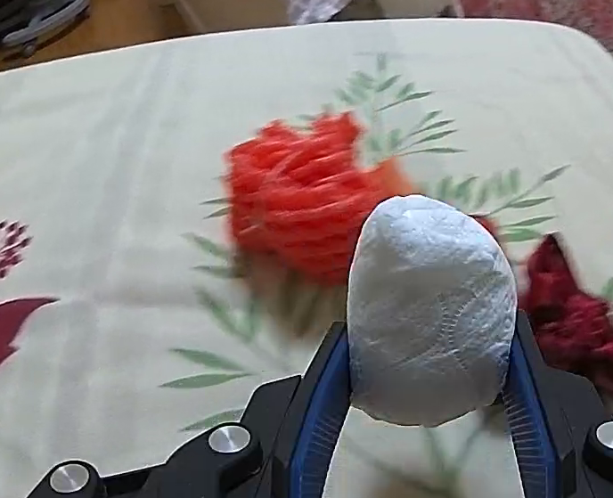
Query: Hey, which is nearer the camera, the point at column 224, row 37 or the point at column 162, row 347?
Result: the point at column 162, row 347
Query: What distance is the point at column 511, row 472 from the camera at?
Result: around 6.1 inches
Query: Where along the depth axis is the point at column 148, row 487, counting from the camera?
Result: around 3.1 inches
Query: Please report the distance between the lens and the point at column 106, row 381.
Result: around 7.4 inches
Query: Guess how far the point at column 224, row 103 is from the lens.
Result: around 12.3 inches
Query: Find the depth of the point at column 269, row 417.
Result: around 3.5 inches
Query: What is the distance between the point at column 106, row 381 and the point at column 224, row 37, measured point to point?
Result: around 10.9 inches
